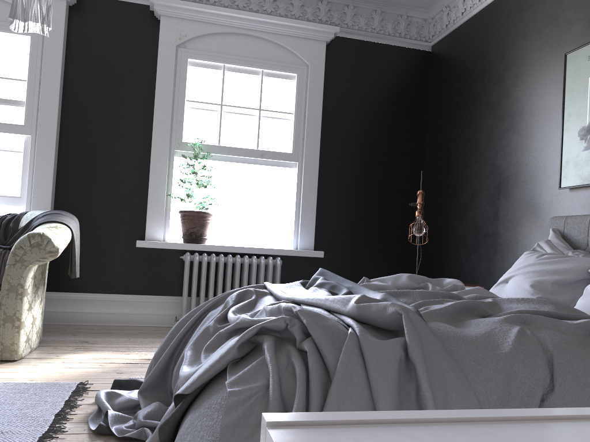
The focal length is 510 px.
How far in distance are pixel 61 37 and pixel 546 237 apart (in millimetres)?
4968

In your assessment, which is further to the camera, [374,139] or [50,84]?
[374,139]

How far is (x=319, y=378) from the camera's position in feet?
5.14

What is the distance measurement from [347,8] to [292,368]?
537 cm

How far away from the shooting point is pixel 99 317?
5328mm

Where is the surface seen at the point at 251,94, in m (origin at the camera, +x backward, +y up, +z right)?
(-5.70, 1.53, -0.49)

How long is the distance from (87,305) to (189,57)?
2.85 metres

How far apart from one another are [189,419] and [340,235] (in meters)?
4.45

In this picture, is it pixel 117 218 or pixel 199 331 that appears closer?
pixel 199 331

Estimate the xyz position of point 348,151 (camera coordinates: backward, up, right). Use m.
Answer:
(-6.05, 0.94, 0.64)

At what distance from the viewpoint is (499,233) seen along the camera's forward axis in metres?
4.76

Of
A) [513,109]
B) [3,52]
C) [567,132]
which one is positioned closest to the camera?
[567,132]

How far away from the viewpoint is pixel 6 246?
421cm

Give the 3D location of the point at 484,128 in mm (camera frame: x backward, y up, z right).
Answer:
(-5106, 1026, 1898)

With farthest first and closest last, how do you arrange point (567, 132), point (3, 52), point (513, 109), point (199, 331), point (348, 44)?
point (348, 44)
point (3, 52)
point (513, 109)
point (567, 132)
point (199, 331)

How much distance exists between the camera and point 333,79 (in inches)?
237

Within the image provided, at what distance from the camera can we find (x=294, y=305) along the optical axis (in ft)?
5.97

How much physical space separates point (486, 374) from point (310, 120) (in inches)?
175

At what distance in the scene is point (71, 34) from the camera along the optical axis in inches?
210

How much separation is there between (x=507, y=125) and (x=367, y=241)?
206 cm

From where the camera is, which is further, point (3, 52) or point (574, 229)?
point (3, 52)

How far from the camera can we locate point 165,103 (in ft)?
17.8

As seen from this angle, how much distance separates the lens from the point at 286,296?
2.41 meters
